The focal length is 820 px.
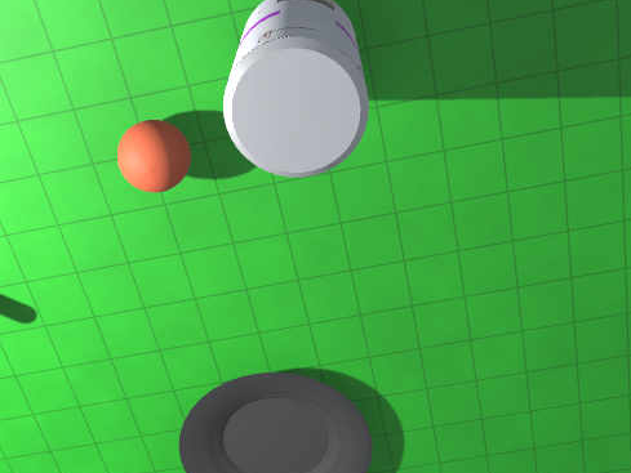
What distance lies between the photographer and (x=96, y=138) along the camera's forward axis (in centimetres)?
50.2

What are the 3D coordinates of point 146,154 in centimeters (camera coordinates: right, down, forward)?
(-9.6, -4.7, 46.3)

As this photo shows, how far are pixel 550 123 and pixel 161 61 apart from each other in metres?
0.236

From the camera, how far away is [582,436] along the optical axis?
60.9 centimetres

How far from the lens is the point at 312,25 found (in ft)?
1.251

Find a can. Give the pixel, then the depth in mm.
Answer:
(297, 86), 363 mm

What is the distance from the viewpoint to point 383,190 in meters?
0.518

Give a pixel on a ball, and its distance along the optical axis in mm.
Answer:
[154, 156], 463 mm

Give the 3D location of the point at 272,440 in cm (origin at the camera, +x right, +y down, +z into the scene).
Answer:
(-3.2, 15.2, 60.4)

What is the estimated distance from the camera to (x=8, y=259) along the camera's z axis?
53.9 cm

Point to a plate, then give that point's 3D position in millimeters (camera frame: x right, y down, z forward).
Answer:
(275, 446), at (-30, 157, 607)

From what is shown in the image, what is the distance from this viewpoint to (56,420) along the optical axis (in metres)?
0.600

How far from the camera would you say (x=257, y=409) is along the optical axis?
591 mm

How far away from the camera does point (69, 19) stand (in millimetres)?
469

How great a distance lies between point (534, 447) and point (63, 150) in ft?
1.312

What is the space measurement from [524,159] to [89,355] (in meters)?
0.324
